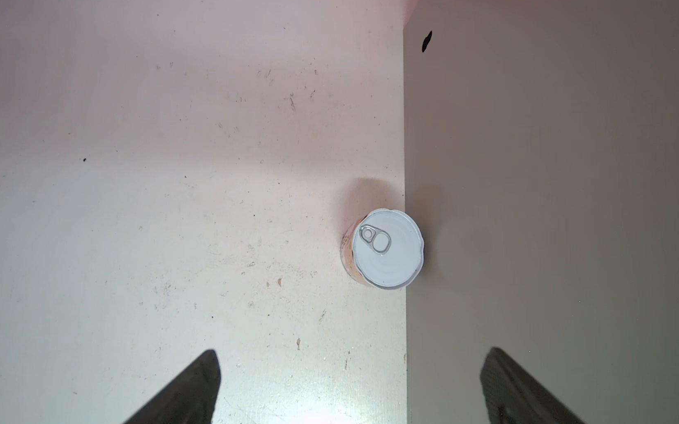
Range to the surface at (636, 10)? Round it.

12 centimeters.

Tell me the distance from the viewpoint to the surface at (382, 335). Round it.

31 centimeters.

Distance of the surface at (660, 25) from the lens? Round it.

11 centimeters.

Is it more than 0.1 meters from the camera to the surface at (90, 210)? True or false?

True.

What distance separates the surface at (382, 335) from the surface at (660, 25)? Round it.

30 centimeters.

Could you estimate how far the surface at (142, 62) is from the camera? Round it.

32 centimeters.

